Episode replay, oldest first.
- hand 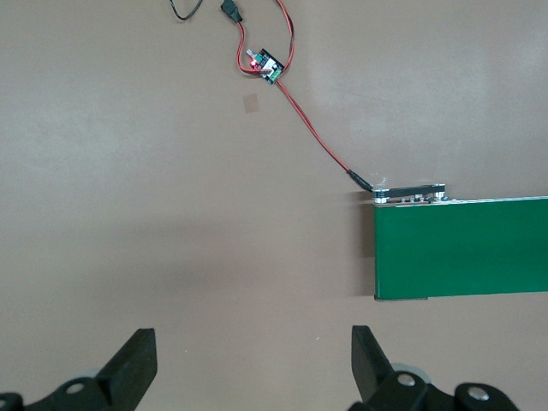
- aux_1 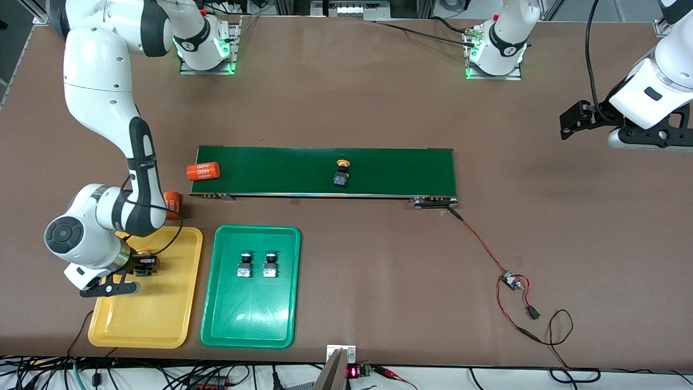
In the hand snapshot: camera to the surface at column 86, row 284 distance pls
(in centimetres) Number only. 61.7
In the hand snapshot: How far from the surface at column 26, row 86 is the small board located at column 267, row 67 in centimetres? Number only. 41.5
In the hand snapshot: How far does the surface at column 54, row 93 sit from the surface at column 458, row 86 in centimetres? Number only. 68.0
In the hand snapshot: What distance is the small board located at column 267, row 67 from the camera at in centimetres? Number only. 53.7
